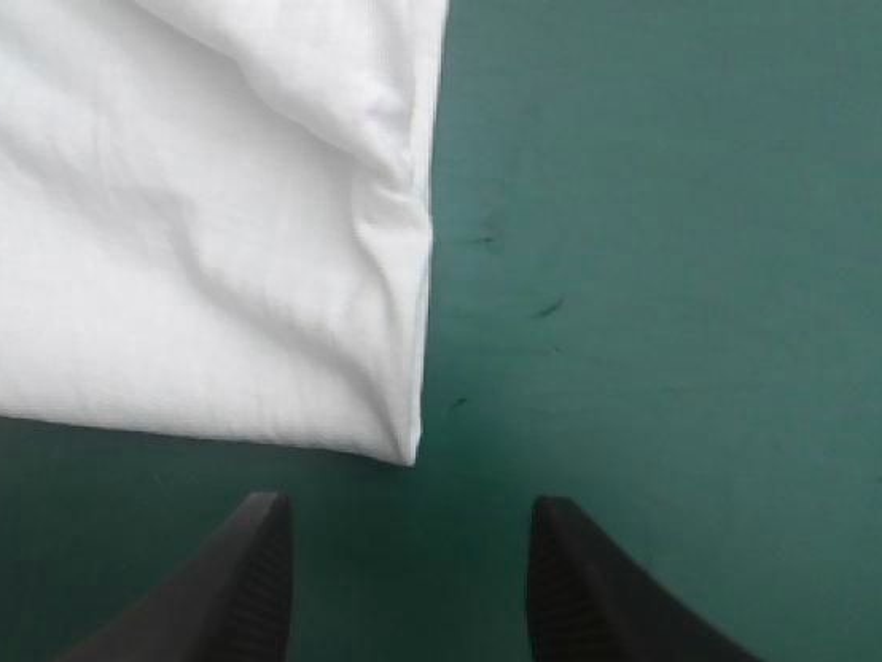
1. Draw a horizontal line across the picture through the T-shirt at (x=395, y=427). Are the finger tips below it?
yes
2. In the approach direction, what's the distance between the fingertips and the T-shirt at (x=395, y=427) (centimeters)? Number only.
5.9
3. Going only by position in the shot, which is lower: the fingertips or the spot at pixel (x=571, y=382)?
the fingertips
